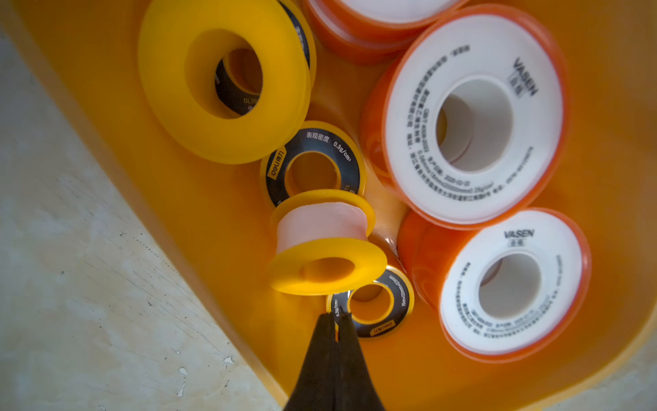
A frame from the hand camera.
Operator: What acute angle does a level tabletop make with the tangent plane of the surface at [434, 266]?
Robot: 88°
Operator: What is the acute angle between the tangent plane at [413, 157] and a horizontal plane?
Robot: 3°
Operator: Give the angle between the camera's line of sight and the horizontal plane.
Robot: 71°
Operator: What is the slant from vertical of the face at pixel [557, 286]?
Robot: 84°
